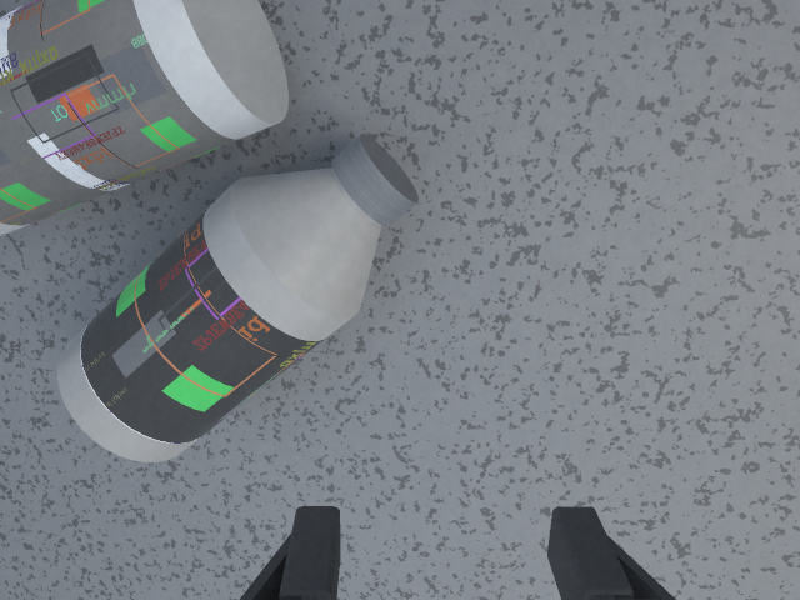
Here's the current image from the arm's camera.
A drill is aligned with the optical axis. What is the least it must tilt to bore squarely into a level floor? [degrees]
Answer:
20°
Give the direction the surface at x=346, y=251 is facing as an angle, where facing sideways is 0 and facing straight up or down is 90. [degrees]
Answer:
40°
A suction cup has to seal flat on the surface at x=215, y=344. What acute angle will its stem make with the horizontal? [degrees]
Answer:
75°
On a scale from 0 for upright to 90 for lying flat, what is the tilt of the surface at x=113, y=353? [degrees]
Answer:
66°
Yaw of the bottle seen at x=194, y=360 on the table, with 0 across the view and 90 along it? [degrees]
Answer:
40°
